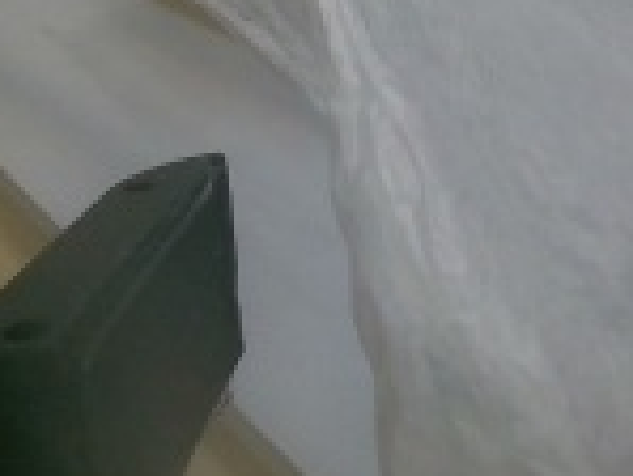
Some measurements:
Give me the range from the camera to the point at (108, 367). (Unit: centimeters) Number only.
7.3

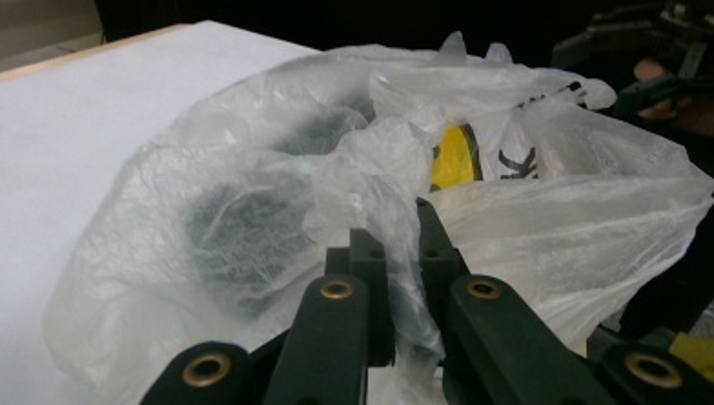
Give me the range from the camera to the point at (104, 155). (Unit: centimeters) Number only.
29.9

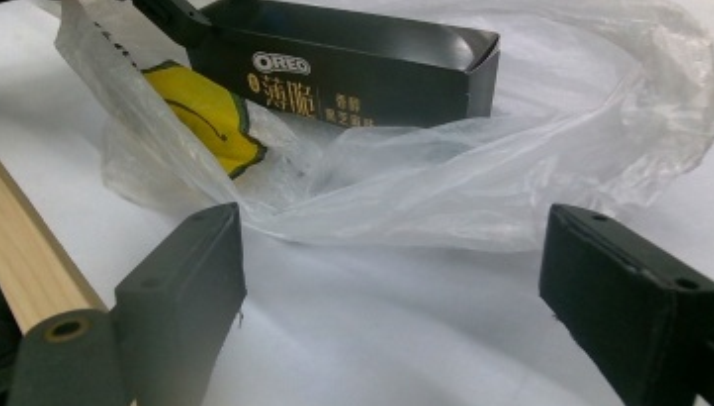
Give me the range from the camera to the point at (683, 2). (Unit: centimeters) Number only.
35.5

